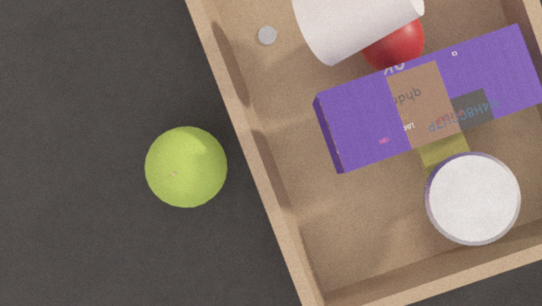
**Which is closer to the camera if you compare the coin @ <267, 35> and the box @ <427, 98>?**
In the depth comparison of the coin @ <267, 35> and the box @ <427, 98>, the closer one is the box.

**How far is the can @ <471, 198> away from the box @ <427, 98>? (Unit: inches)**
The actual distance between the can @ <471, 198> and the box @ <427, 98> is close to 4.1 inches.

**Roughly how far is pixel <536, 154> from the coin @ <267, 35> in the actual scene? (Unit: inches)**
Taking depth into account, pixel <536, 154> and the coin @ <267, 35> are 12.0 inches apart.

**the camera and pixel <489, 207> more than 10 inches apart? True or false?**
true

**Need depth of the can @ <471, 198> from the camera. (Unit: inches)**
The can @ <471, 198> appears at a camera distance of 21.3 inches.

**Determine the distance from the cup @ <355, 3> to pixel <541, 78>. (Unit: inches)**
Straight-line distance, the cup @ <355, 3> to pixel <541, 78>: 8.0 inches.

**how far away is pixel <355, 65> from the camera in this shot
(Unit: inches)**
Measured from the camera, pixel <355, 65> is 24.7 inches away.

**So is the cup @ <355, 3> further from the camera than 30 inches, would you say? True or false?**
false

